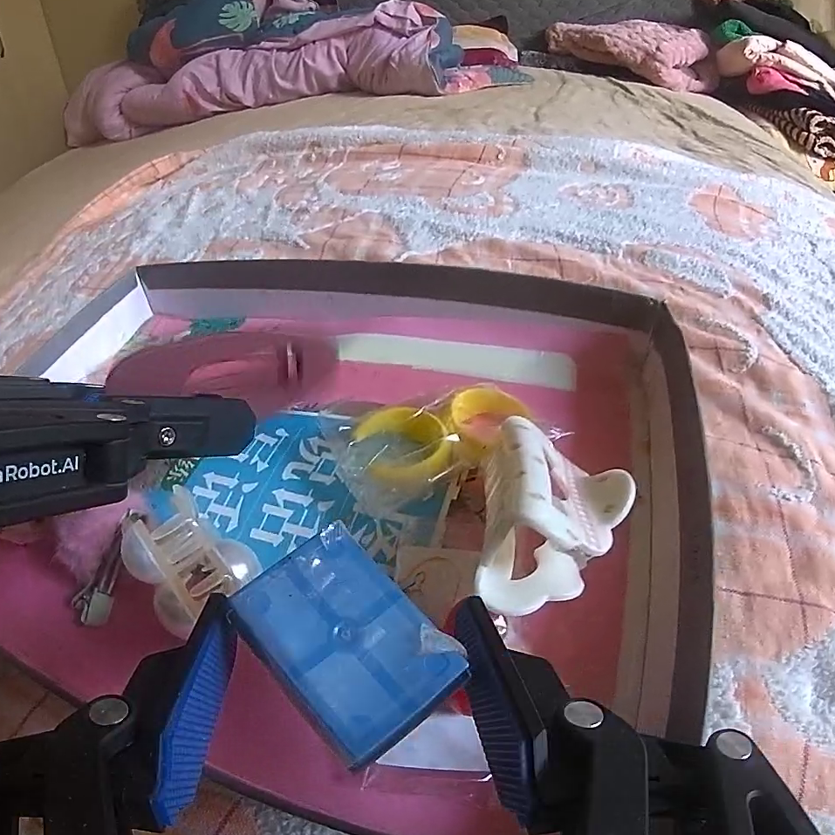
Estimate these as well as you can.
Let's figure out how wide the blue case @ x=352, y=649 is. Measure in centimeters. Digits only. 2.8
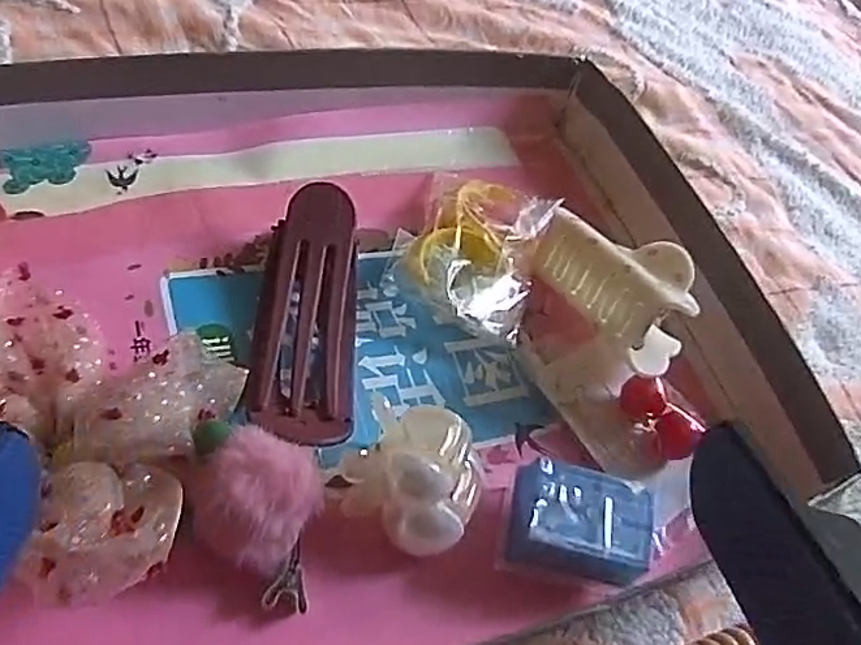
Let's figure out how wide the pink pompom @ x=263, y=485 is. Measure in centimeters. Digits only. 3.0
